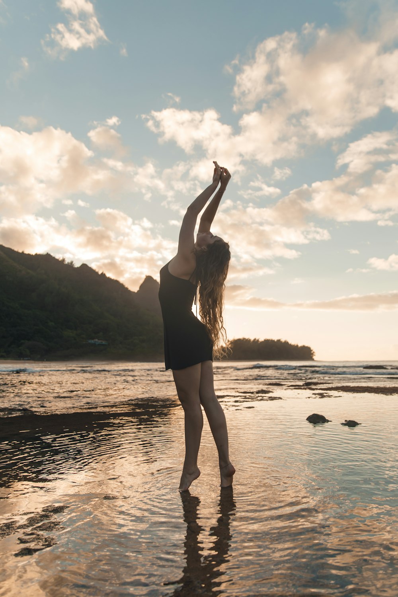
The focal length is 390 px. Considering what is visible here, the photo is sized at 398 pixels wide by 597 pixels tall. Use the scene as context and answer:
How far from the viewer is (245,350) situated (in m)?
64.1

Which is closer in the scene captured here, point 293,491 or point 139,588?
point 139,588

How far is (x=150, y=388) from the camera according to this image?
36.2ft

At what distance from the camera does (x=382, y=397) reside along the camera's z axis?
8.28 meters

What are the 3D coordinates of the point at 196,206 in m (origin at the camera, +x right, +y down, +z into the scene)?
(-0.02, -0.68, 2.88)

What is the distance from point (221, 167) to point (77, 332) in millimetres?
52121

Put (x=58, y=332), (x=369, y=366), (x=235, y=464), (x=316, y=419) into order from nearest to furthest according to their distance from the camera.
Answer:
(x=235, y=464) < (x=316, y=419) < (x=369, y=366) < (x=58, y=332)

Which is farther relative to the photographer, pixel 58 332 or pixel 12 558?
pixel 58 332

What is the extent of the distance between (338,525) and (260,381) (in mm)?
13100

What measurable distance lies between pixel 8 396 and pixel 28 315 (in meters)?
44.6

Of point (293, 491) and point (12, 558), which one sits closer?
point (12, 558)

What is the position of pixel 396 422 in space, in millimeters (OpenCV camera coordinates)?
(2558, 1613, 5094)

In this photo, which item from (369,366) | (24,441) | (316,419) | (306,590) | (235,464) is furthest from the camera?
(369,366)

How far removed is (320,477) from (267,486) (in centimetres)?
46

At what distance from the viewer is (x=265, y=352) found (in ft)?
212

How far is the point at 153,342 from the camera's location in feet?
186

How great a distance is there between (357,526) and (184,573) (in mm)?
987

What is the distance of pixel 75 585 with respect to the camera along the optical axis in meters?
1.56

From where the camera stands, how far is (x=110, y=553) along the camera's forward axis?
1817mm

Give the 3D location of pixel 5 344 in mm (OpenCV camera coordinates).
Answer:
(-21201, 4990, 43000)

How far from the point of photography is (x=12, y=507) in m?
2.40

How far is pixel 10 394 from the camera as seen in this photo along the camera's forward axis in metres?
9.23

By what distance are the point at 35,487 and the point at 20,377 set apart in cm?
1517
